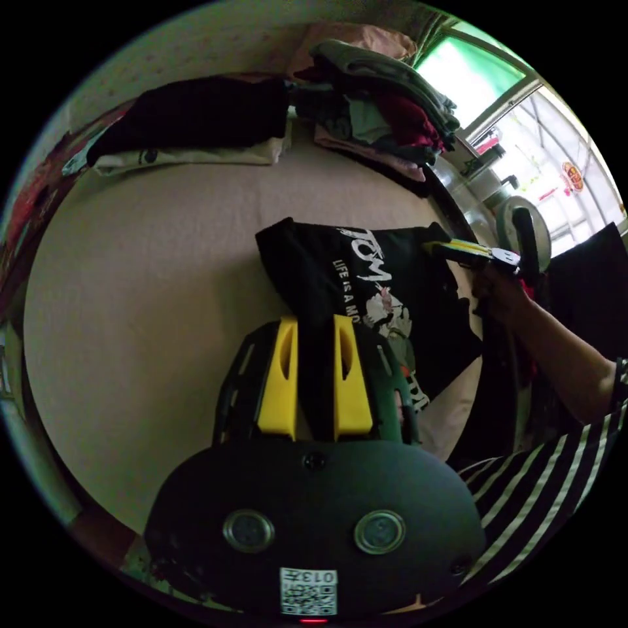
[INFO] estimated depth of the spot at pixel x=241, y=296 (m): 0.218
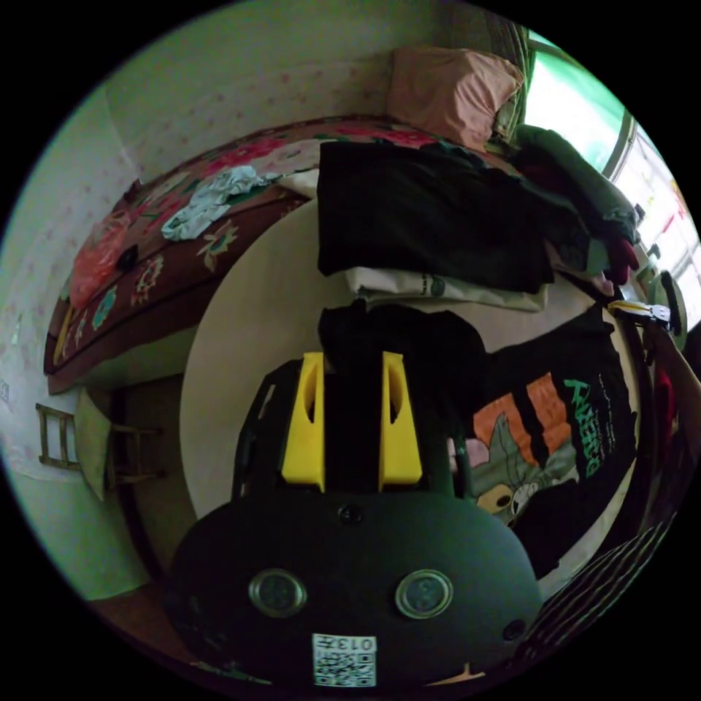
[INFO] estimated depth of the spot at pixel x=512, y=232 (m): 0.243
